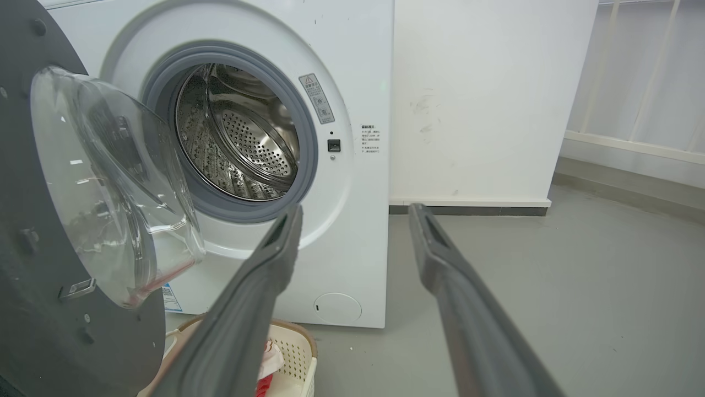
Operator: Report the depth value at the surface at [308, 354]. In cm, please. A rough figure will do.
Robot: Its depth is about 52 centimetres.
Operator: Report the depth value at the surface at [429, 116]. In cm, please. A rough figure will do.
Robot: Its depth is about 98 centimetres.
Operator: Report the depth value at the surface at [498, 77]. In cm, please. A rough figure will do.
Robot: Its depth is about 90 centimetres.
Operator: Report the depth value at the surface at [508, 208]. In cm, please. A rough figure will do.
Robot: Its depth is about 111 centimetres.
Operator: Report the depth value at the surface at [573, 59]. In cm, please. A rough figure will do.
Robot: Its depth is about 85 centimetres.
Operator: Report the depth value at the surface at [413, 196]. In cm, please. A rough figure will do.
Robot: Its depth is about 112 centimetres.
